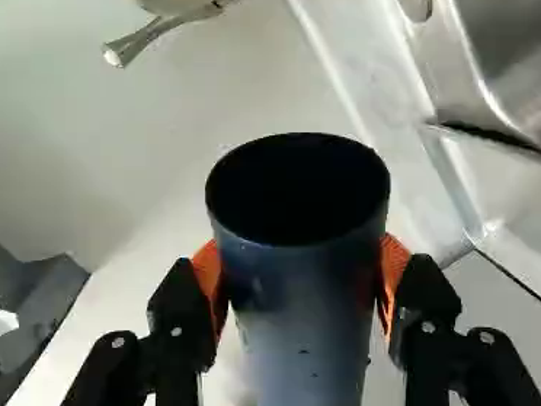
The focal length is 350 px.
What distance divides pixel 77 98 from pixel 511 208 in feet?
1.798

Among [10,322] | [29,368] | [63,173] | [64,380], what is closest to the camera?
[10,322]

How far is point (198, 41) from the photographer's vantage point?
0.412 m

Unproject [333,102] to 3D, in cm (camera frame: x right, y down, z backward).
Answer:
(8.5, -13.4, -45.3)

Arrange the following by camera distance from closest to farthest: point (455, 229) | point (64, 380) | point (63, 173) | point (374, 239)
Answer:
point (374, 239) < point (63, 173) < point (455, 229) < point (64, 380)

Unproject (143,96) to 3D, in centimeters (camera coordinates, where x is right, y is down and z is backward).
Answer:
(-15.5, -13.0, -43.3)

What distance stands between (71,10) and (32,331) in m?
0.345

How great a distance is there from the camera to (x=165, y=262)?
1.734 feet

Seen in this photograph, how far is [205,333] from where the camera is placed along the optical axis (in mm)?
136

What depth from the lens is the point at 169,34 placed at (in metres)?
0.406

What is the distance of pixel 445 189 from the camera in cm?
49.4

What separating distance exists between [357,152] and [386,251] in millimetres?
53

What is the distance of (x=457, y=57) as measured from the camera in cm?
31.6

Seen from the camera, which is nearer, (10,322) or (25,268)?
(10,322)

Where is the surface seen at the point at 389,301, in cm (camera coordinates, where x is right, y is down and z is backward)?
(4.5, 3.8, -13.2)

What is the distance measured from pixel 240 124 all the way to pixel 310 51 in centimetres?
12.9

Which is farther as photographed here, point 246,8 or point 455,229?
point 455,229

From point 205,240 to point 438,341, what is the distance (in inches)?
16.98

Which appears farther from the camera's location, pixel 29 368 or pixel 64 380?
pixel 64 380

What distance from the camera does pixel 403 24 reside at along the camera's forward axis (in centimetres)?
37.1

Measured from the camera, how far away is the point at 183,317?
0.423 ft

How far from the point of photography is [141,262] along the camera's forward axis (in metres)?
0.525

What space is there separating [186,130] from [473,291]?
0.442m
